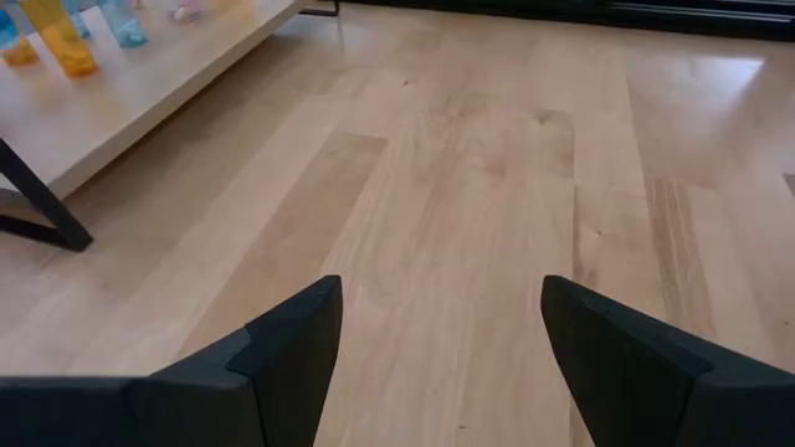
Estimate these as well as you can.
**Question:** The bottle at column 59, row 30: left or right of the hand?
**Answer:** left

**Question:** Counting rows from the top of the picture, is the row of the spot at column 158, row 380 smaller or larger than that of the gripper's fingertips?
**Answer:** larger

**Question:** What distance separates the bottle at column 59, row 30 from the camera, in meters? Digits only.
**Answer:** 0.284

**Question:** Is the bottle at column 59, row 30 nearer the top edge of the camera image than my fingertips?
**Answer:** yes

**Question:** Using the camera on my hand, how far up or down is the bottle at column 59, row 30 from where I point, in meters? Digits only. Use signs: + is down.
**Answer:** -0.091

